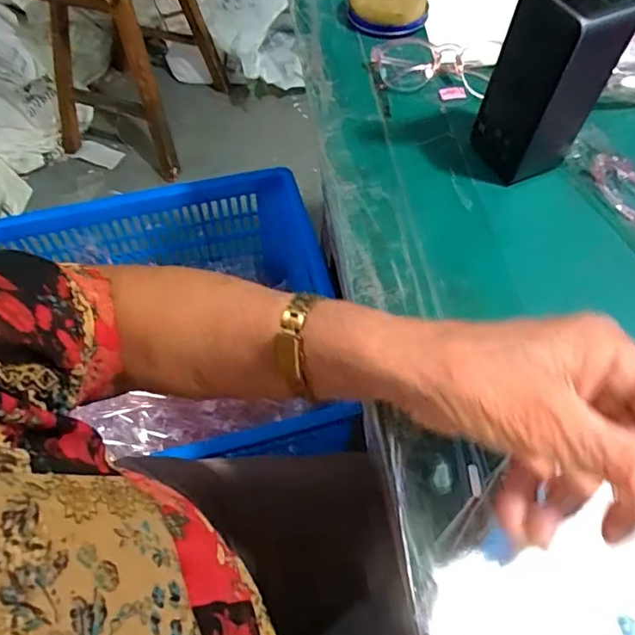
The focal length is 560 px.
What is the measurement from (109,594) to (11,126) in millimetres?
1379

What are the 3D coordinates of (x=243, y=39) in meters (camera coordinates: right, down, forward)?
(-0.195, -0.742, 1.420)

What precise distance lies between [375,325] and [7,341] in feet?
0.563

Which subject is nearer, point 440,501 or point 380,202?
point 440,501

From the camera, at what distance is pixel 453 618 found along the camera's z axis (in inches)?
10.90

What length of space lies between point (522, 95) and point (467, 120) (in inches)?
3.14

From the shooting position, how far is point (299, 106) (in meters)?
1.525

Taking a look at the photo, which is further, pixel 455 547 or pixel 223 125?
pixel 223 125

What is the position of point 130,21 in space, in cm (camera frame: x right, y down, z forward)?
(-39.1, -61.9, 109.6)

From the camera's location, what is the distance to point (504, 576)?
28.6cm

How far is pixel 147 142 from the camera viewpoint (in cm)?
153.6

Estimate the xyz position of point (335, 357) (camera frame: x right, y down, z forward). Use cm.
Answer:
(0.8, 1.8, 26.1)

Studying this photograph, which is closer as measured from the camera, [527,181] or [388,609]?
[527,181]

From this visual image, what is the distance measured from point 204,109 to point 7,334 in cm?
151.6

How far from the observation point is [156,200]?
89.7cm

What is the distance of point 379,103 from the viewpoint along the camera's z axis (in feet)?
1.485

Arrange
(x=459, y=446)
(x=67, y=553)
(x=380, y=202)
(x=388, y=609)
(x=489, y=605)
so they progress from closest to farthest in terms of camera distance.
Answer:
(x=67, y=553), (x=489, y=605), (x=459, y=446), (x=380, y=202), (x=388, y=609)

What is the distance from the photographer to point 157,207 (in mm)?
906

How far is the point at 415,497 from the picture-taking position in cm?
30.5

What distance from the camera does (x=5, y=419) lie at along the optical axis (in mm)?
248

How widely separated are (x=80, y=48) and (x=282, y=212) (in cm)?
90.3

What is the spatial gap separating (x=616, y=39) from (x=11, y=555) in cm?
41.0

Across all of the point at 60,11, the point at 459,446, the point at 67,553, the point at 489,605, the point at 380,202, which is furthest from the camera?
the point at 60,11
